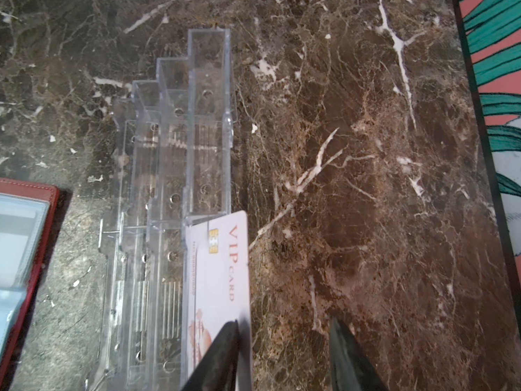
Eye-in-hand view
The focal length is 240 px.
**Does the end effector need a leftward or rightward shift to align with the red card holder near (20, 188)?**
left

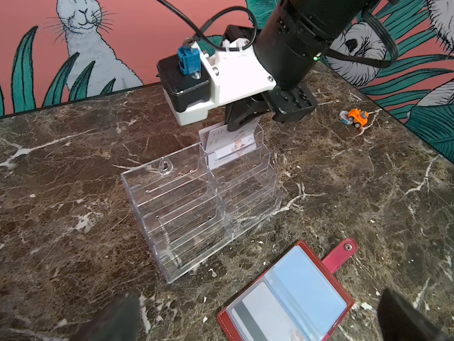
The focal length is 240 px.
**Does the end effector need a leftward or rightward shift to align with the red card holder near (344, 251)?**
right

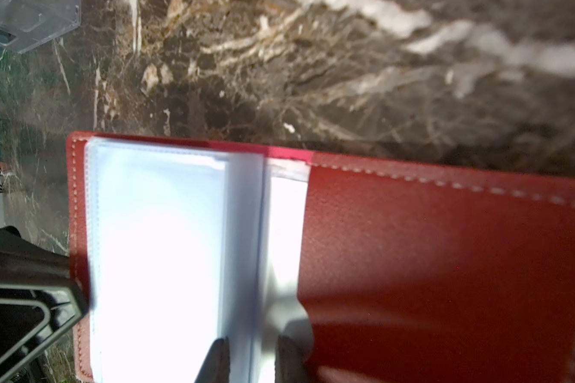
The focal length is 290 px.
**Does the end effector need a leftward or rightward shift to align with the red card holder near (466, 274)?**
right

